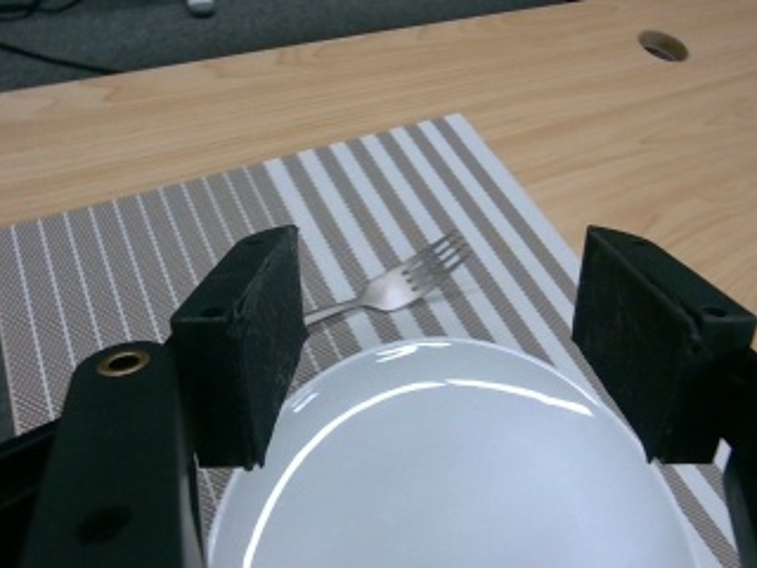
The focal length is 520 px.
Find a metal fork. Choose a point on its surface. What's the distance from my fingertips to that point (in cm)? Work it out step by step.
Where the fingertips would meet: at (434, 262), depth ≈ 10.8 cm
Metal fork: at (410, 280), depth ≈ 29.0 cm
Forward = object depth − fingertip depth = 29.0 − 10.8 = 18.2 cm
Right of the fingertips ≈ -0.6 cm
Down from the fingertips ≈ 0.2 cm
Total distance = √(forward² + right² + down²) = √(18.2² + (-0.6)² + 0.2²) = 18.2 cm
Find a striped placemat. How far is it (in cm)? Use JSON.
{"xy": [100, 266], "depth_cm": 27.1}
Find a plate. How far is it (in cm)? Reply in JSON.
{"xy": [450, 460], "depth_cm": 24.3}
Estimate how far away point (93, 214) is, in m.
0.288
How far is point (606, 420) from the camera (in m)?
0.245
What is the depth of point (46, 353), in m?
0.244
